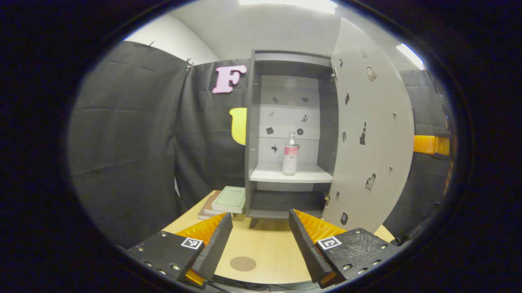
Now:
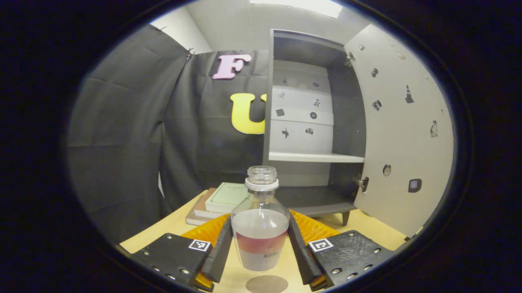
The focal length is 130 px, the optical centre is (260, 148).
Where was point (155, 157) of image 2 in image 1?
[170, 166]
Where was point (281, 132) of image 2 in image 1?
[270, 147]
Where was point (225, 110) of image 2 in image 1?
[226, 124]
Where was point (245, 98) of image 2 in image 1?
[242, 113]
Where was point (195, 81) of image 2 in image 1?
[197, 96]
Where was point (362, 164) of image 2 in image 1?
[330, 184]
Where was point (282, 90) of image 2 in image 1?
[272, 108]
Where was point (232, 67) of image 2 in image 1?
[229, 80]
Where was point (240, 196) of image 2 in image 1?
[239, 199]
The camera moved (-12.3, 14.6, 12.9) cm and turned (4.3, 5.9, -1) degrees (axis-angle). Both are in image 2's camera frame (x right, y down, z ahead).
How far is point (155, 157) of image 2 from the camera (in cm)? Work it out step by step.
Match in image 1: (170, 166)
Lens distortion: too large to triangulate
Estimated depth ≈ 65.4 cm
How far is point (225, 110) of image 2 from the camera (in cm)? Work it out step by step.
Match in image 1: (226, 124)
Lens distortion: too large to triangulate
Estimated depth ≈ 80.5 cm
